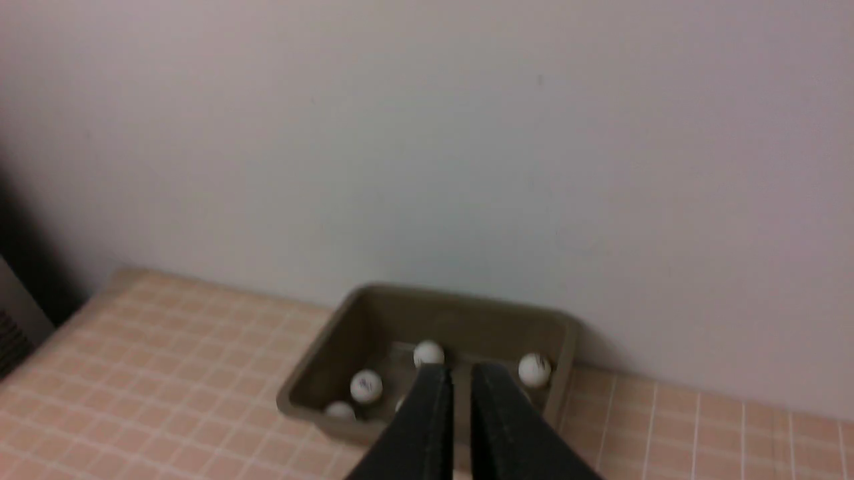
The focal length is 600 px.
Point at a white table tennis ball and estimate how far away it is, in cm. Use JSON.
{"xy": [535, 367], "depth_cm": 67.3}
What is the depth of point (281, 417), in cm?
74.1
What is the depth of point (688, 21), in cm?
46.3
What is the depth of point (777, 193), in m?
0.52
